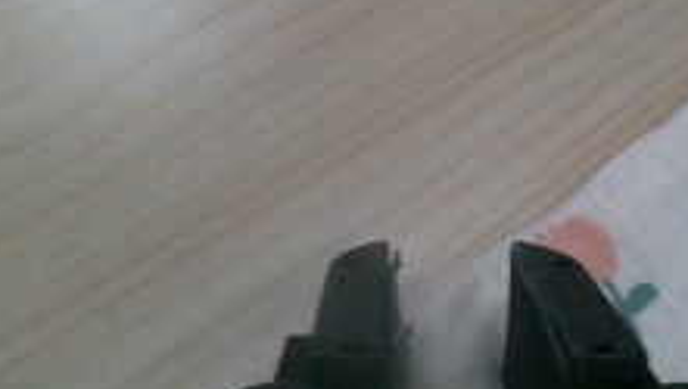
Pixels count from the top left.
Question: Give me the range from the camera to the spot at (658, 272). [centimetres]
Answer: approximately 12.7 centimetres

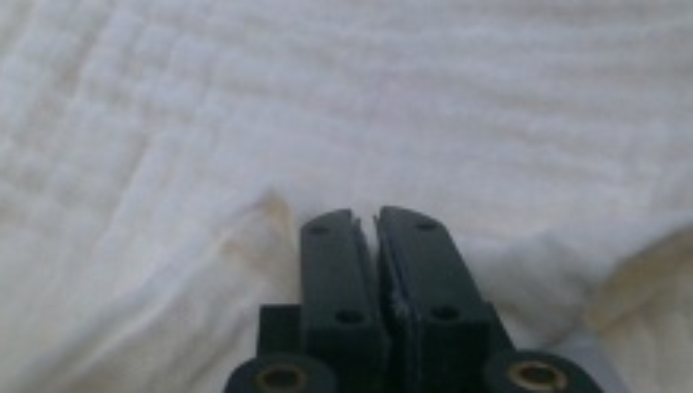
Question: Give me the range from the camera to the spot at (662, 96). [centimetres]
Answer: approximately 12.1 centimetres

